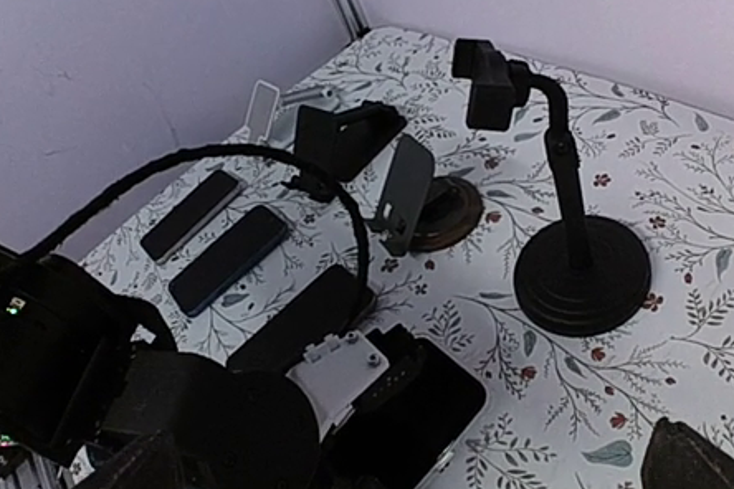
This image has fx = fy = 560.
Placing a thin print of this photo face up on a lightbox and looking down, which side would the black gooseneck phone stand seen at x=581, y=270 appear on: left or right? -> Right
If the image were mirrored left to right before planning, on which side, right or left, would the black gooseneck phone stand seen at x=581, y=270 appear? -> Left
